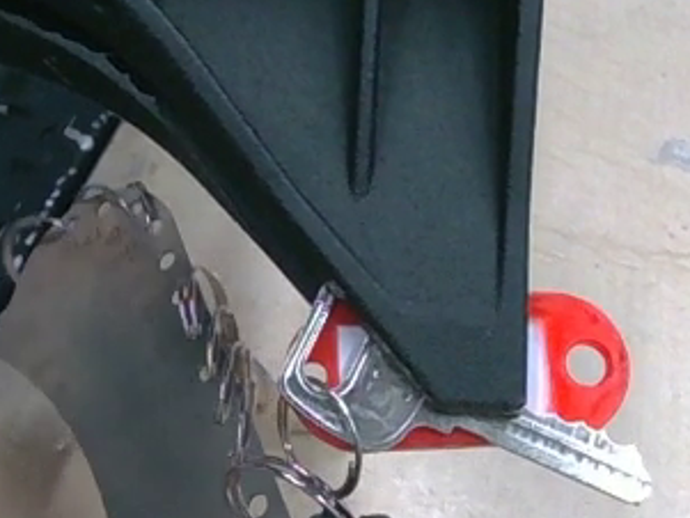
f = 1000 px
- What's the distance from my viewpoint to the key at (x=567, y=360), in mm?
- 143 millimeters.
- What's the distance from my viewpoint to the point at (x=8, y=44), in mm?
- 173 millimeters.
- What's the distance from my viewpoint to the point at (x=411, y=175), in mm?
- 141 millimeters.
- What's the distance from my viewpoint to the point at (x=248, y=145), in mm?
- 138 millimeters.
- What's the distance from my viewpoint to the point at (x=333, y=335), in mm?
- 142 millimeters.
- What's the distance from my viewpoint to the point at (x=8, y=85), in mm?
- 329 millimeters.
